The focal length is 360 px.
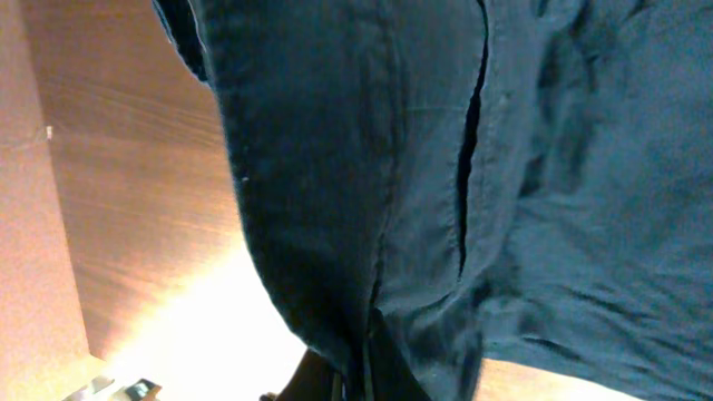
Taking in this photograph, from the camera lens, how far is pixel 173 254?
47.4cm

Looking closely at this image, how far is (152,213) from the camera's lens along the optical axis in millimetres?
471

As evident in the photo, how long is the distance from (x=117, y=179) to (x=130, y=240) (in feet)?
0.279

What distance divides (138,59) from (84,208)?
0.821 feet

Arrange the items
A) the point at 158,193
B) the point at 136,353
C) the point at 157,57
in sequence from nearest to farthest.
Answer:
the point at 157,57
the point at 158,193
the point at 136,353

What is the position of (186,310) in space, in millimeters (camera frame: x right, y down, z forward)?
(-233, 148, 491)

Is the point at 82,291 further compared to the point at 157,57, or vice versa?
the point at 82,291

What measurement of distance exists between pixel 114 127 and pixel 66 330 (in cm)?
36.5

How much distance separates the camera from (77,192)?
1.705 feet

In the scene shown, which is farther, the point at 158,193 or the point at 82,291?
the point at 82,291

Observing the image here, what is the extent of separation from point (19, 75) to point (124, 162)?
0.192m

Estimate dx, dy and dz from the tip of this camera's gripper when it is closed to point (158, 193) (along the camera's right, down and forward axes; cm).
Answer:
(-25.1, -4.4, 36.1)

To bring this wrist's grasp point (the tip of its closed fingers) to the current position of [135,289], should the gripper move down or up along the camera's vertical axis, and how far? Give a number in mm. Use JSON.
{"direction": "down", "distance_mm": 94}

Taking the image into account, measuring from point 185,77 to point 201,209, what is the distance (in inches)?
6.01

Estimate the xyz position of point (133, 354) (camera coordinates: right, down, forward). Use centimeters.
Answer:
(-35.5, 24.2, 56.6)

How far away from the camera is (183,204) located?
0.445 metres

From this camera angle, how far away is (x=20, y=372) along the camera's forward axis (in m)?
0.543

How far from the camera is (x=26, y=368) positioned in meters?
0.548

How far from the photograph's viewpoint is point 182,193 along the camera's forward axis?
17.39 inches

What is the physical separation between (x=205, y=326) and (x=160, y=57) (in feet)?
1.122

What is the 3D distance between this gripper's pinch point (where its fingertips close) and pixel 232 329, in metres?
0.425

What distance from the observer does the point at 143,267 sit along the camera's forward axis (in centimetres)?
50.4

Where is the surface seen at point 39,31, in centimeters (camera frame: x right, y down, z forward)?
(-41.6, -22.3, 46.9)

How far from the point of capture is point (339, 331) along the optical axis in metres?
0.080

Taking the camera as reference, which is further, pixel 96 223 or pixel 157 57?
pixel 96 223

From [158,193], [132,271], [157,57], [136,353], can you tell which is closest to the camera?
[157,57]
